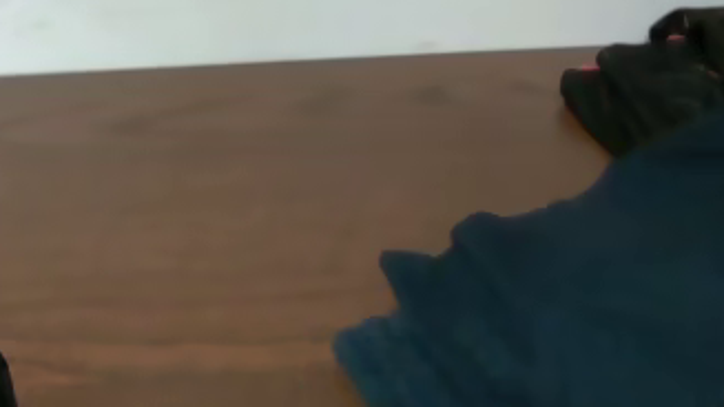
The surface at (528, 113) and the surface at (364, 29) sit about 160 mm from each other.
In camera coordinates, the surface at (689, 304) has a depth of 325 mm.
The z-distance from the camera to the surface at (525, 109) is 516 mm.
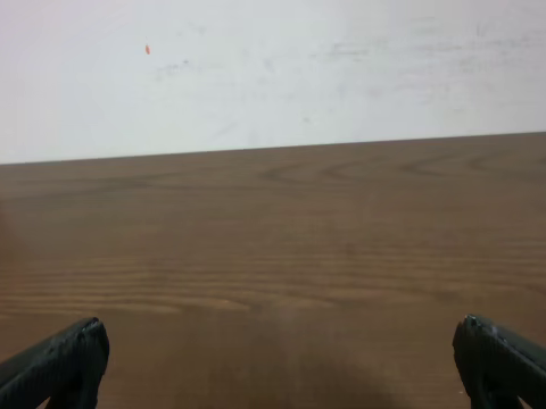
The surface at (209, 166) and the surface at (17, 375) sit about 521 mm from each other.
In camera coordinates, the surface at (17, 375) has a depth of 67 mm.
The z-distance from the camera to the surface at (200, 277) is 363 mm.
